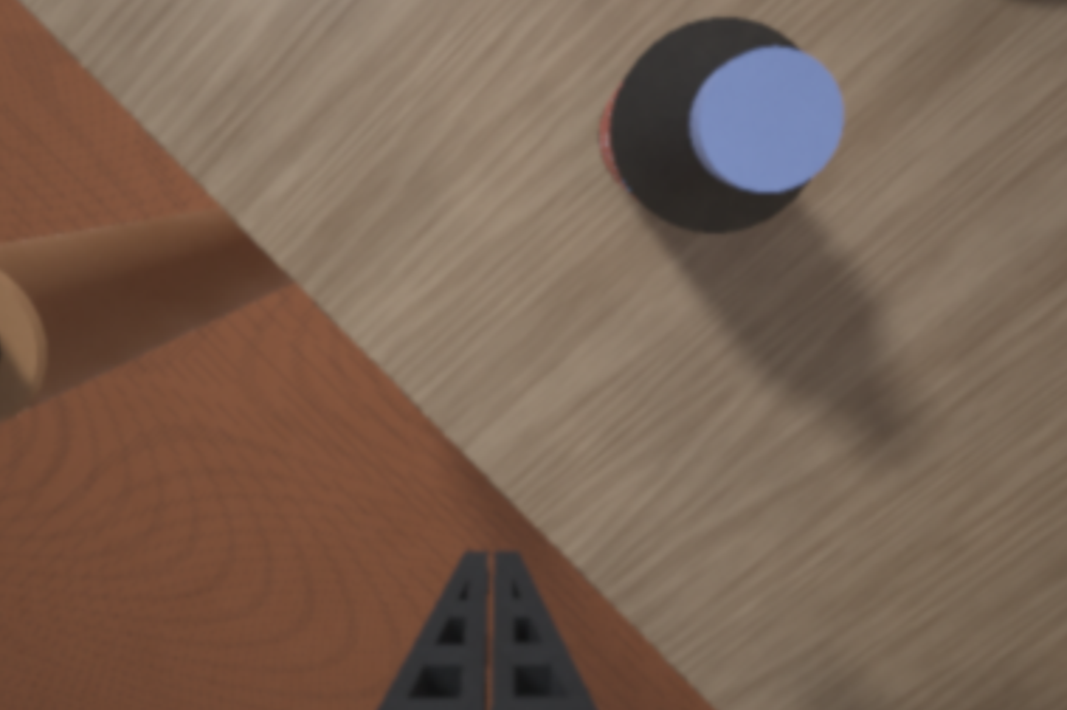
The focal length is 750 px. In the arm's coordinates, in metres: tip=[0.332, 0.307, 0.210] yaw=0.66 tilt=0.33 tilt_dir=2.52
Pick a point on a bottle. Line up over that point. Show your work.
Bottle: pixel (736, 125)
Where the gripper would land: (548, 284)
Gap right in the picture ≈ 0.047 m
Gap up in the picture ≈ 0.071 m
Picture right, in the arm's axes = (cos(yaw), sin(yaw)) = (cos(0.66), sin(0.66)) = (0.790, 0.613)
Picture up, in the arm's axes = (-sin(yaw), cos(yaw)) = (-0.613, 0.790)
Move = gap right × picture right + gap up × picture up = 0.047 × (0.790, 0.613) + 0.071 × (-0.613, 0.790) = (-0.006, 0.085) m
New position = tip + move = (0.332, 0.307) + (-0.006, 0.085) = (0.326, 0.392) m
Length of the move = √((-0.006)² + 0.085²) = 0.085 m
Lined up already (within 0.02 m)? 0.085 ≥ 0.02, so no
